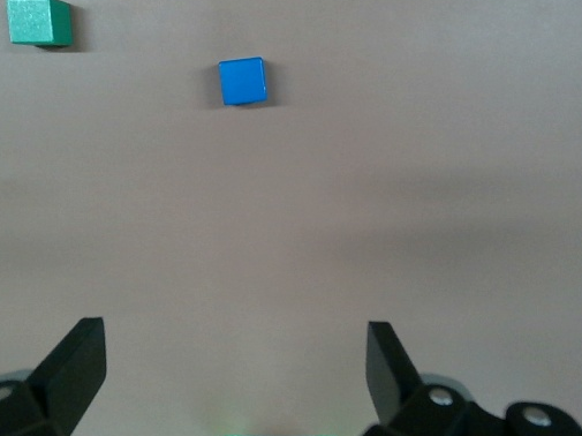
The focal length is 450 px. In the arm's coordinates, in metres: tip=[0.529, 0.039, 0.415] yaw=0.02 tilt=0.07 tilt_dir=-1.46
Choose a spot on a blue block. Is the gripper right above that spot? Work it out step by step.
Blue block: at (242, 75)
Where the gripper would land: (256, 155)
Gap right in the picture ≈ -0.013 m
Gap up in the picture ≈ 0.100 m
Picture right, in the arm's axes = (cos(yaw), sin(yaw)) = (cos(0.02), sin(0.02)) = (1.000, 0.020)
Picture up, in the arm's axes = (-sin(yaw), cos(yaw)) = (-0.020, 1.000)
Move = gap right · picture right + gap up · picture up = -0.013 · (1.000, 0.020) + 0.100 · (-0.020, 1.000) = (-0.015, 0.100) m
New position = tip + move = (0.529, 0.039) + (-0.015, 0.100) = (0.514, 0.139) m
Length of the move = √((-0.015)² + 0.100²) = 0.101 m
Lined up (within 0.02 m)? 0.101 ≥ 0.02, so no
